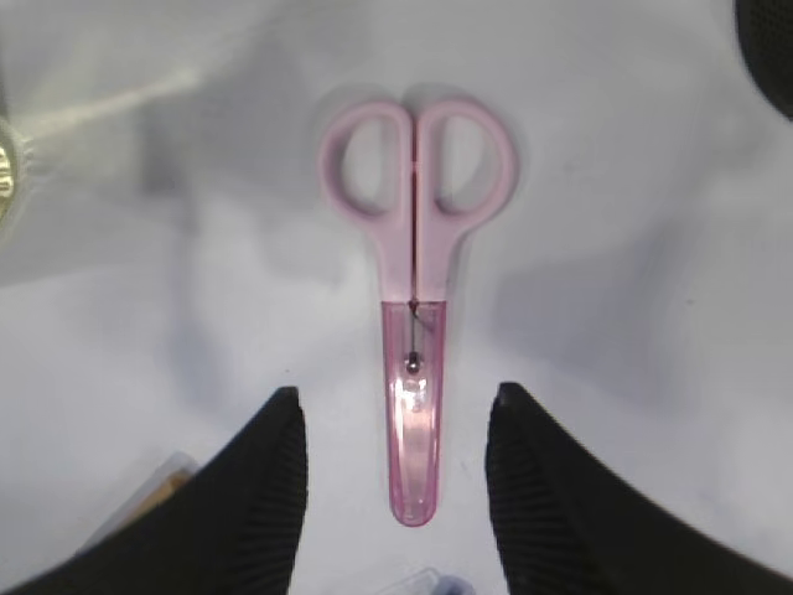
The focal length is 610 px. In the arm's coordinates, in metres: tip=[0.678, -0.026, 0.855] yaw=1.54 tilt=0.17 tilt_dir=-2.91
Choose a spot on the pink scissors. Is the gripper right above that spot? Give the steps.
Pink scissors: at (415, 285)
Spot straight below the gripper: (398, 313)
Error right in the image ≈ 0.005 m
Error up in the image ≈ 0.007 m
Image right, in the arm's axes = (cos(yaw), sin(yaw)) = (cos(1.54), sin(1.54)) = (0.031, 1.000)
Image up, in the arm's axes = (-sin(yaw), cos(yaw)) = (-1.000, 0.031)
Move = error right × image right + error up × image up = 0.005 × (0.031, 1.000) + 0.007 × (-1.000, 0.031) = (-0.007, 0.005) m
New position = tip + move = (0.678, -0.026) + (-0.007, 0.005) = (0.671, -0.021) m
Length of the move = √((-0.007)² + 0.005²) = 0.009 m
Lined up (within 0.02 m)? 0.009 < 0.02, so yes
